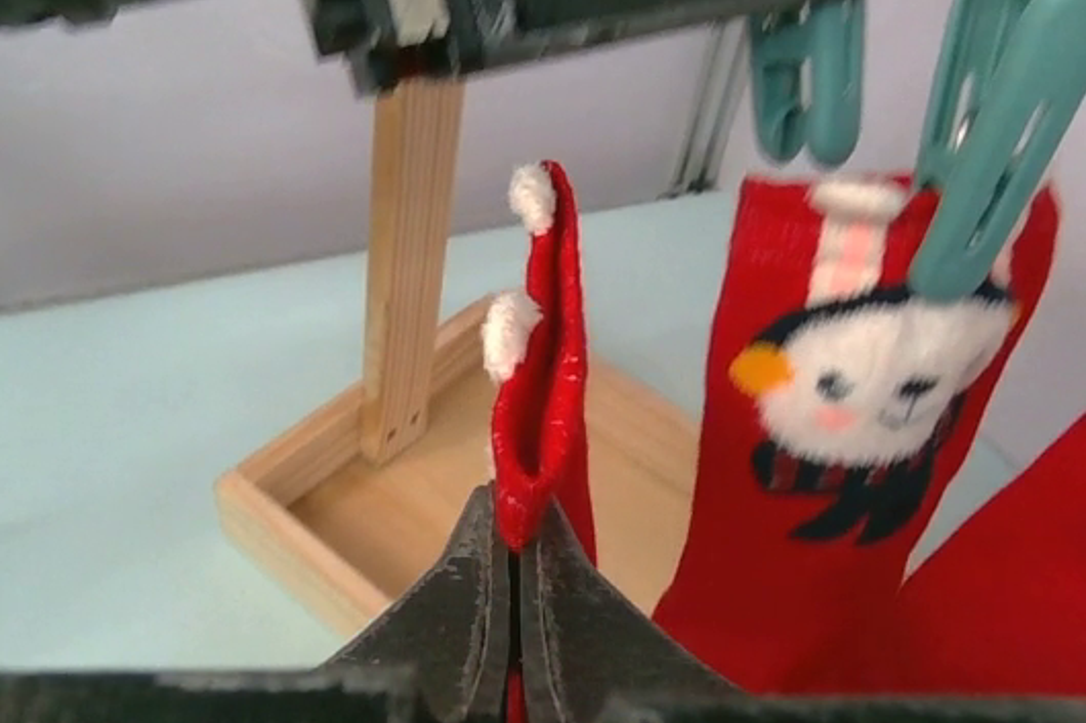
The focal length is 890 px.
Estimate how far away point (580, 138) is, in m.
0.816
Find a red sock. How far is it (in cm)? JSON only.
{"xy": [851, 375], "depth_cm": 18.0}
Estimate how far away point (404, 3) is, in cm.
12.3
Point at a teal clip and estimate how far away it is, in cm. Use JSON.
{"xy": [820, 41], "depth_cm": 16.6}
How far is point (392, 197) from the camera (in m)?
0.428
